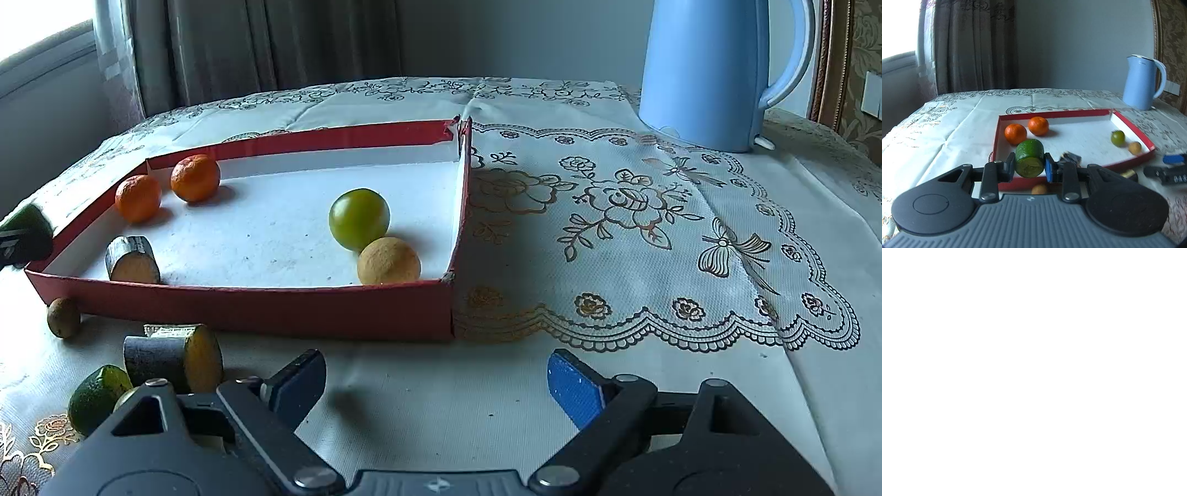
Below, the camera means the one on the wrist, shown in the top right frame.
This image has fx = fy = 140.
width (the cut green fruit at (x=1029, y=160)) (cm) = 2.7
